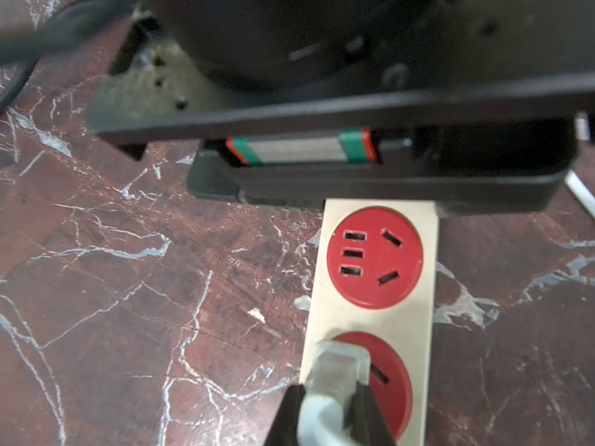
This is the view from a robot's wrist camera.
quick q: the spot at pixel (81, 79) farther from cam than the spot at pixel (363, 291)? Reply YES or NO.
YES.

Can you measure the spot at pixel (104, 272) to the spot at pixel (81, 79)?
13.4 cm.

Checking: how far is the spot at pixel (165, 264) from my camera right now?
17.8 cm.

depth check: the spot at pixel (162, 305) vs the spot at pixel (449, 264), which is farther
The spot at pixel (162, 305).

Which object lies further away from the lens, the spot at pixel (381, 363) or the spot at pixel (104, 272)?
The spot at pixel (104, 272).

